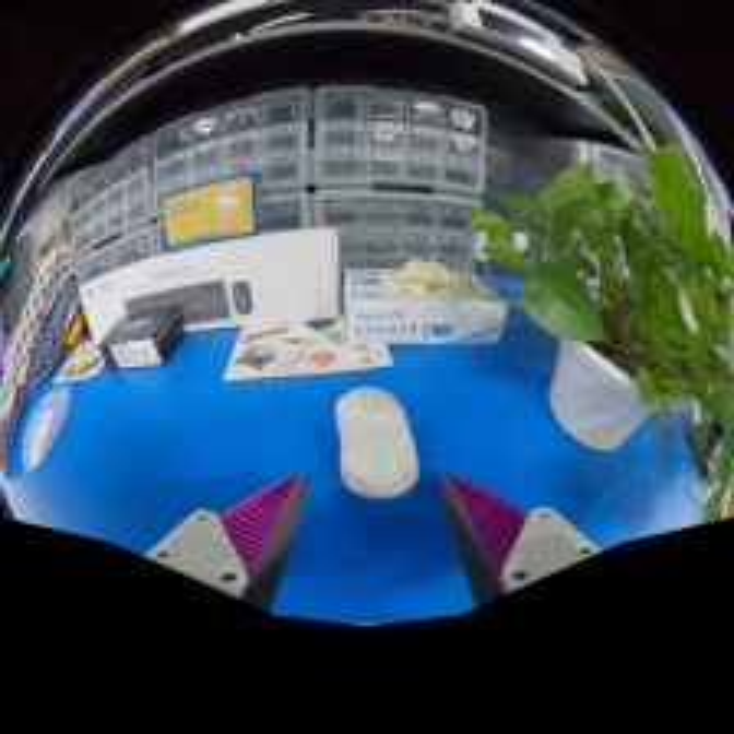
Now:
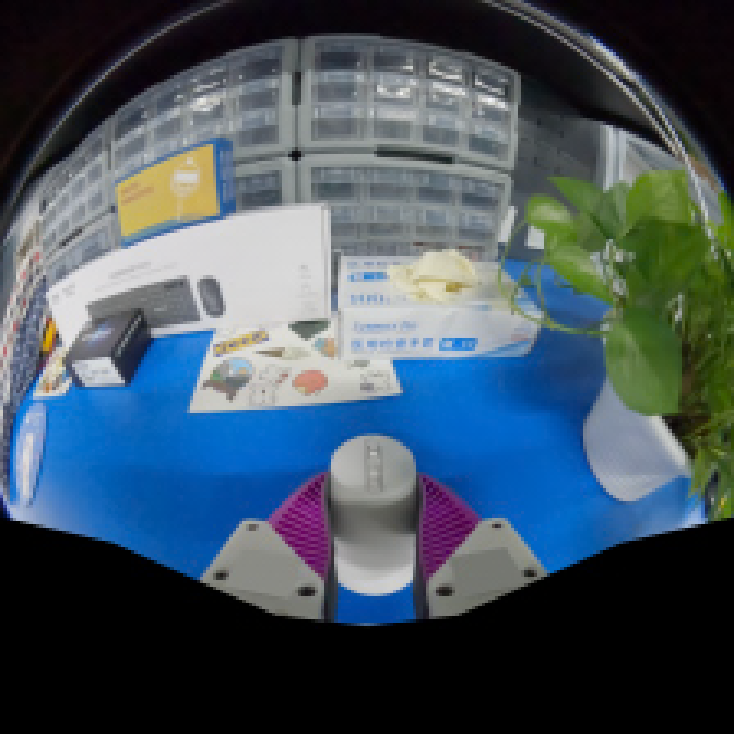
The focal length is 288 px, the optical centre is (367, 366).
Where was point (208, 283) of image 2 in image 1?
[240, 286]
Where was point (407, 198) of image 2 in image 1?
[398, 223]
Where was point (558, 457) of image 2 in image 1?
[525, 411]
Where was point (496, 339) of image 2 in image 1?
[469, 326]
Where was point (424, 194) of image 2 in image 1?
[411, 220]
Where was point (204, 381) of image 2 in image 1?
[236, 360]
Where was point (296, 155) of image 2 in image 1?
[311, 189]
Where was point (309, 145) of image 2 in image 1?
[321, 182]
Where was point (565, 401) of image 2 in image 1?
[532, 373]
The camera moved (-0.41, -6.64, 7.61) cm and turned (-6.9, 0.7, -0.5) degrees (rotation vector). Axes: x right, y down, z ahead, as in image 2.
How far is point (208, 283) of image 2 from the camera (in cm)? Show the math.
In image 1: (240, 286)
Lens distortion: too large to triangulate
Depth by eye: about 28.5 cm
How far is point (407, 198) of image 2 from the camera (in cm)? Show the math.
In image 1: (398, 223)
Lens distortion: too large to triangulate
Depth by eye: about 31.0 cm
